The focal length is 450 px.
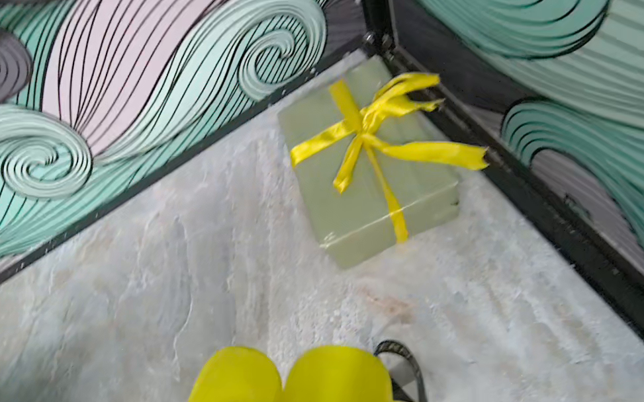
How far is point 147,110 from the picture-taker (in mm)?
572

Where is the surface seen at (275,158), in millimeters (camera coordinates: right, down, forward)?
(-62, -52, 567)

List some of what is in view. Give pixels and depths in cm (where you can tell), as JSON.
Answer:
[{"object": "olive-green box", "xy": [370, 208], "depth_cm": 42.2}, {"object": "loose yellow ribbon", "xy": [339, 390]}]

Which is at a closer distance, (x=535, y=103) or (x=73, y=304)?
(x=535, y=103)

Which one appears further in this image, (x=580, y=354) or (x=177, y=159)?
(x=177, y=159)

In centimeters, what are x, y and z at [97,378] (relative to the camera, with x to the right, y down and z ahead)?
(-24.5, 18.0, 46.2)

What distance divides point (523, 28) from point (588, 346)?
0.252 m

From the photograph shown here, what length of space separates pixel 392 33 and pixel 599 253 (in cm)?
34.2

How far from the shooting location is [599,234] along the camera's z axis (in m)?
0.447

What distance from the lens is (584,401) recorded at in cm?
38.0

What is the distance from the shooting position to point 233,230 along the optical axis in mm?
524

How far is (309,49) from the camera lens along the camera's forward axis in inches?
24.99

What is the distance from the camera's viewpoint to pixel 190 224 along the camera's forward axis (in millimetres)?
542

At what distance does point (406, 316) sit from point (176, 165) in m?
0.358

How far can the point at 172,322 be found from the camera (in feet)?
1.571

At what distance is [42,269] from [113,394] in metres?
0.215

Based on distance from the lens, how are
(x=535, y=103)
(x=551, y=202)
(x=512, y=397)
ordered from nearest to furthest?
1. (x=512, y=397)
2. (x=535, y=103)
3. (x=551, y=202)

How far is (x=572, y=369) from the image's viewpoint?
1.288 ft
